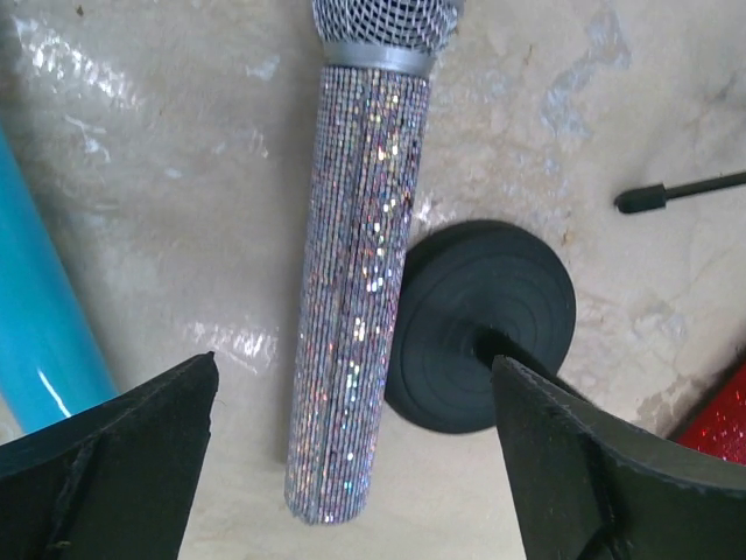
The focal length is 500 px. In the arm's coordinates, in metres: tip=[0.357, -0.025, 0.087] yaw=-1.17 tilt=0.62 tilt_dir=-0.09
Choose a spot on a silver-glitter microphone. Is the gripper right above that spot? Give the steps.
Silver-glitter microphone: pixel (364, 280)
Going straight down, the gripper lands at: (322, 319)
Offset right in the image ~ 0.014 m
Offset up in the image ~ 0.016 m
Image right, in the arm's axes = (cos(yaw), sin(yaw)) = (cos(-1.17), sin(-1.17)) = (0.390, -0.921)
Image up, in the arm's axes = (-sin(yaw), cos(yaw)) = (0.921, 0.390)
Move = offset right * image right + offset up * image up = 0.014 * (0.390, -0.921) + 0.016 * (0.921, 0.390) = (0.020, -0.007) m
New position = tip + move = (0.357, -0.025) + (0.020, -0.007) = (0.377, -0.032) m
Length of the move = sqrt(0.020**2 + (-0.007)**2) = 0.021 m
Lined up (within 0.02 m)? 0.021 >= 0.02, so no
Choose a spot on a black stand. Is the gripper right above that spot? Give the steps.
Black stand: pixel (485, 326)
Going straight down, the gripper lands at: (322, 319)
Offset right in the image ~ 0.081 m
Offset up in the image ~ -0.020 m
Image right, in the arm's axes = (cos(yaw), sin(yaw)) = (cos(-1.17), sin(-1.17)) = (0.390, -0.921)
Image up, in the arm's axes = (-sin(yaw), cos(yaw)) = (0.921, 0.390)
Move = offset right * image right + offset up * image up = 0.081 * (0.390, -0.921) + (-0.020) * (0.921, 0.390) = (0.013, -0.082) m
New position = tip + move = (0.357, -0.025) + (0.013, -0.082) = (0.370, -0.107) m
Length of the move = sqrt(0.013**2 + (-0.082)**2) = 0.083 m
Lined up (within 0.02 m)? 0.083 >= 0.02, so no
